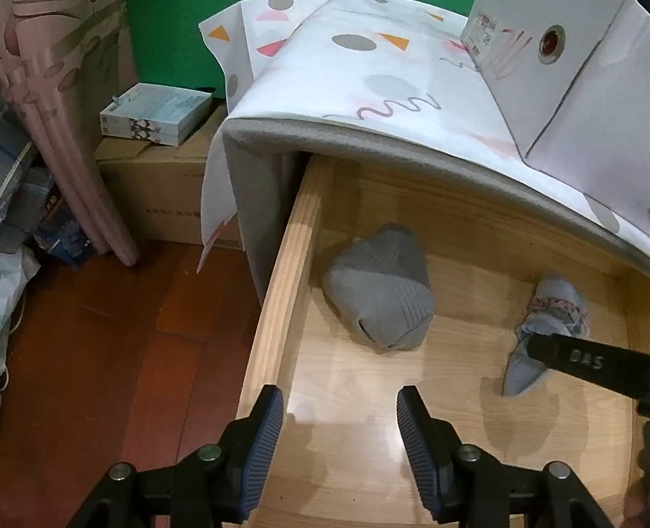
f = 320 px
* **less depth (the patterned cabinet cover seen at (369, 72) vs the cardboard box seen at (159, 191)):** The patterned cabinet cover.
* **pixel (236, 345) minus the wooden drawer seen at (287, 283) depth:** 37 centimetres.
* **the crumpled light blue underwear seen at (553, 313) depth value:** 21 centimetres.
* **sensor-to-folded grey garment seen at (382, 295) distance:** 20 centimetres.
* **pixel (258, 131) distance from lens:** 12 centimetres.
* **depth at pixel (332, 324):** 22 centimetres.
